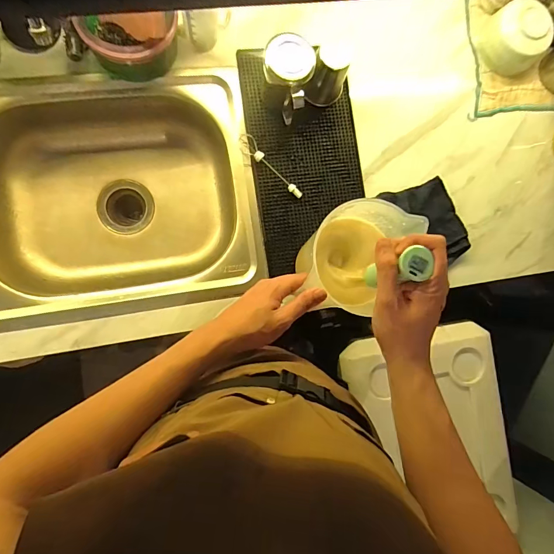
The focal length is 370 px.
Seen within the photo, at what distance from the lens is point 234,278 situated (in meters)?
0.66

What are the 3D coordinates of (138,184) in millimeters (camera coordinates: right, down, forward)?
(-277, -184, 746)

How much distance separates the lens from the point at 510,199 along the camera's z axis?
0.73 m

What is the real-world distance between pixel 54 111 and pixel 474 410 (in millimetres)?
978

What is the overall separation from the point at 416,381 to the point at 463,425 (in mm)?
469

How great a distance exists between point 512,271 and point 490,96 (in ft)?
1.11

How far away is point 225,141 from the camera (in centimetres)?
64.9

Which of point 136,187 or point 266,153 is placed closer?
point 266,153

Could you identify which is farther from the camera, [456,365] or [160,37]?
[456,365]

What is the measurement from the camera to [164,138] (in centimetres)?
73.6

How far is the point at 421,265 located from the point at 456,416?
51.2 cm

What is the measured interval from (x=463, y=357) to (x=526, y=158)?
1.343 feet

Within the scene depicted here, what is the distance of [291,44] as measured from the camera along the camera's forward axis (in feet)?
1.85

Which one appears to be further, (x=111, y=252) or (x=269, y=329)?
(x=111, y=252)

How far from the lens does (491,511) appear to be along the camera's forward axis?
344mm

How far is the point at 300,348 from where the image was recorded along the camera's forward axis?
4.557 ft

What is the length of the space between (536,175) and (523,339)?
1.531 feet

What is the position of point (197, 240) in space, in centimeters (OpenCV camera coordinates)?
(-16.5, -7.6, 77.8)

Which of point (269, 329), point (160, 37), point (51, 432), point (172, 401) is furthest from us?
point (160, 37)

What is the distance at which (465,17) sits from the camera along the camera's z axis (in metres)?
0.72

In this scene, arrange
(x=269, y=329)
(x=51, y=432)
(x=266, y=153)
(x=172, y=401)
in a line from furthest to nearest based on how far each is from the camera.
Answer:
(x=266, y=153) → (x=269, y=329) → (x=172, y=401) → (x=51, y=432)

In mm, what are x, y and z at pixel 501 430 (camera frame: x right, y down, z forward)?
(445, 306, 742)

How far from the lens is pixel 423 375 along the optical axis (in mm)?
376
